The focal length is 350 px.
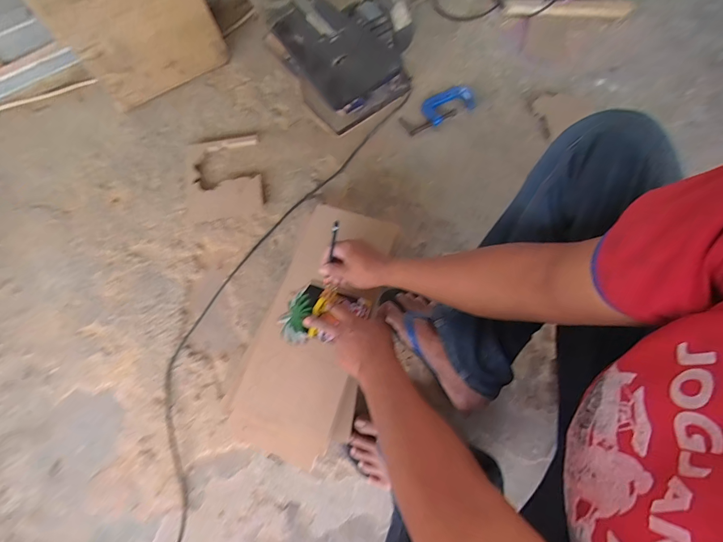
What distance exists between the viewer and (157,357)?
27.99 inches

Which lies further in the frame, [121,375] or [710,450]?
[121,375]

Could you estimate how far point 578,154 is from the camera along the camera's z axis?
0.411m

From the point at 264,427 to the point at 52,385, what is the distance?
1.512 ft

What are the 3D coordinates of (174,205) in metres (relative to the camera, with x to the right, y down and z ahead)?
(-0.440, -0.154, 0.828)

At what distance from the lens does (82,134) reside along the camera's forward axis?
3.018 feet

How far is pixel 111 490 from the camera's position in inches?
25.21

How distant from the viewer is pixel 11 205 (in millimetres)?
866

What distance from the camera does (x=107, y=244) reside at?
0.804 m

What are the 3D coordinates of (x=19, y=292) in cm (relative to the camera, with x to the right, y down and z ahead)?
(-74.7, 4.7, 76.9)

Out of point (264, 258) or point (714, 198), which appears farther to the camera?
point (264, 258)

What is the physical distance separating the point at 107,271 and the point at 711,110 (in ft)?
4.560

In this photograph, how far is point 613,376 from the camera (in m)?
0.292

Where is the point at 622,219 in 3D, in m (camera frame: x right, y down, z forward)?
(0.226, -0.044, 0.305)

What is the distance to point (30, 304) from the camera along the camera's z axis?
0.758m

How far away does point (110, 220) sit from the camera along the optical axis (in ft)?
2.720

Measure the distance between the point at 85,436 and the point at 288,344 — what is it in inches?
17.19

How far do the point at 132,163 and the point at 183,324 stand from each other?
1.512 feet

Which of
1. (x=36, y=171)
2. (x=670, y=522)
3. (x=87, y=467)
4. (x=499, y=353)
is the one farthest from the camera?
(x=36, y=171)

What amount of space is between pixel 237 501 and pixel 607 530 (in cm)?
60.2

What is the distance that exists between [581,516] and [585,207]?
322 millimetres

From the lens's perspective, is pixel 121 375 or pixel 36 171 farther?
pixel 36 171

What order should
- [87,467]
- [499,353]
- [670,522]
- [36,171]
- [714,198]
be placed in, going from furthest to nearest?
1. [36,171]
2. [87,467]
3. [499,353]
4. [714,198]
5. [670,522]
